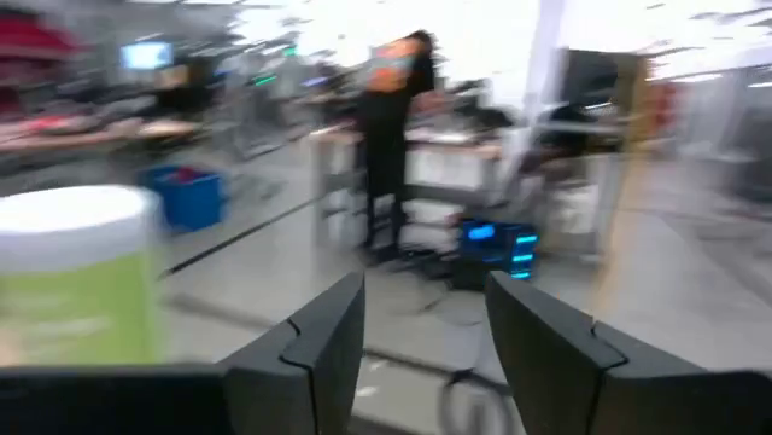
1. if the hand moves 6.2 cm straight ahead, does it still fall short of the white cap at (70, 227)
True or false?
True.
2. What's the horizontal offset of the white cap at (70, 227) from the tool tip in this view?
About 22.1 cm left, I think.
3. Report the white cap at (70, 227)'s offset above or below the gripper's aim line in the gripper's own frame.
The gripper should go 3.9 cm down.
